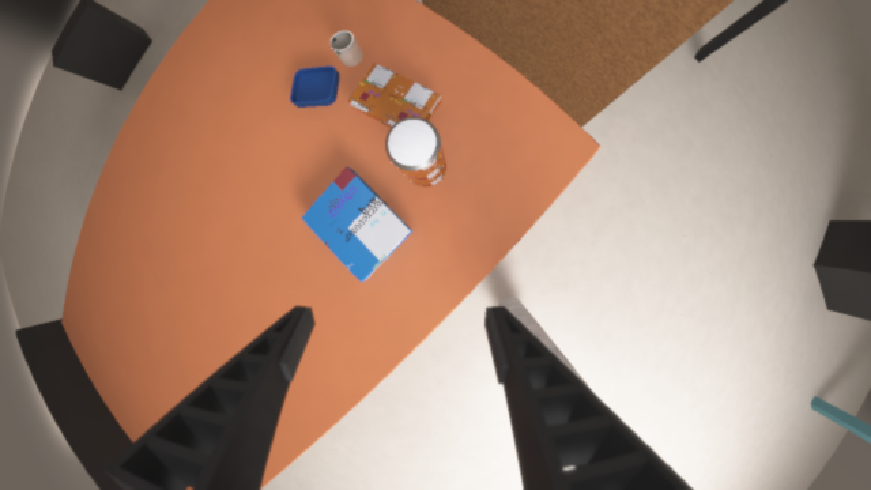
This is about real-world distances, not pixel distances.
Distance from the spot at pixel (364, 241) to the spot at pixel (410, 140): 0.165 m
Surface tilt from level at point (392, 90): 0 deg
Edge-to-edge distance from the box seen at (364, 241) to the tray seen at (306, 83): 0.106 m
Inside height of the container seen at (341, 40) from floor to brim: 0.047 m
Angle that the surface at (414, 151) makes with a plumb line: 90 deg
